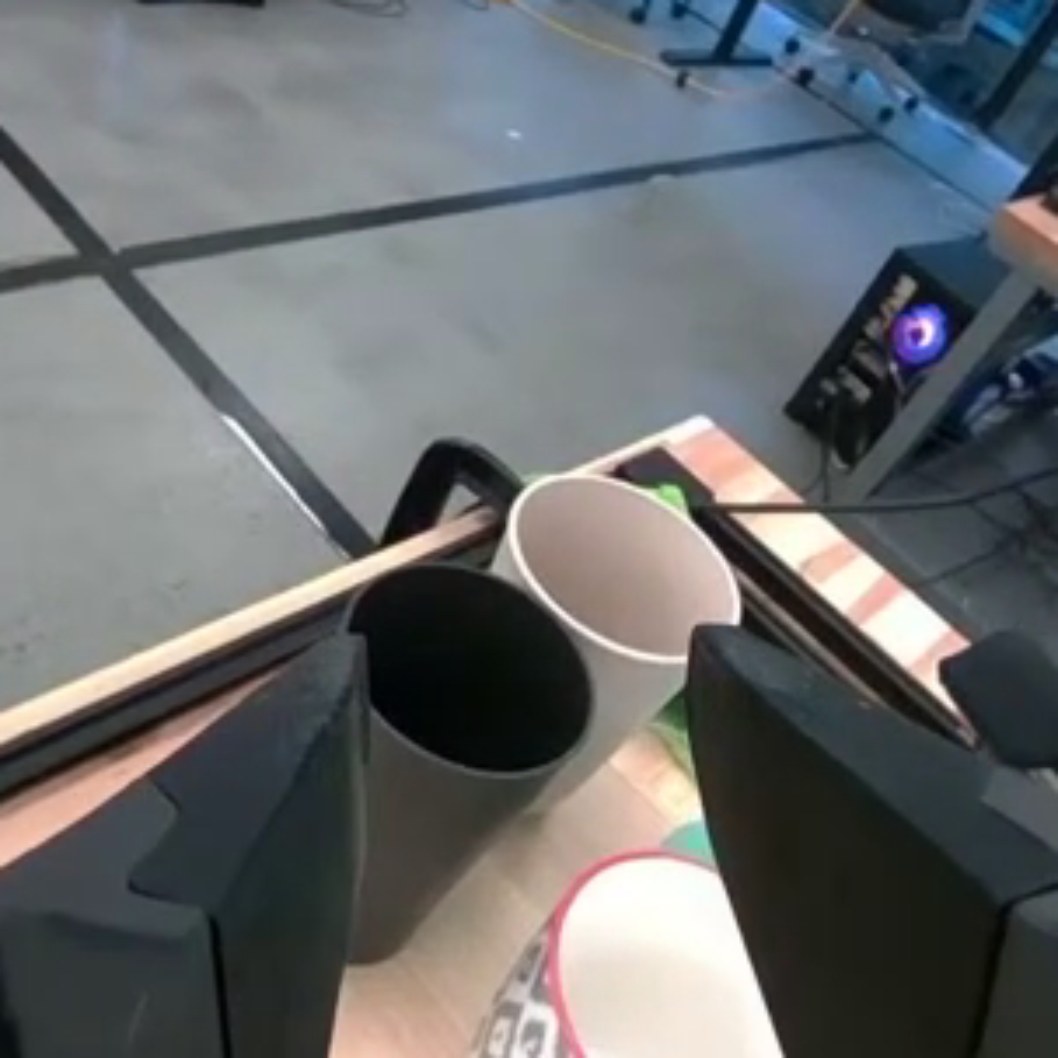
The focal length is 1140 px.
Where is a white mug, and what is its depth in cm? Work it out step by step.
Location: (612, 560)
Edges: (595, 475), (644, 725)
Apparent size = √((644 − 595)² + (725 − 475)²) = 255 px
Actual size ≈ 9.2 cm
Depth = focal length × actual size / apparent size = 1140 × 9.2 / 255 = 41.1 cm
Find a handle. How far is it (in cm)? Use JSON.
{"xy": [459, 466], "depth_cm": 80.3}
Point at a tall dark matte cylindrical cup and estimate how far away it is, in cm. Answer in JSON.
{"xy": [483, 700], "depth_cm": 36.0}
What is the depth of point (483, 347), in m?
2.592
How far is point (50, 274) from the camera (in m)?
2.230
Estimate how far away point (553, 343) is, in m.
2.712
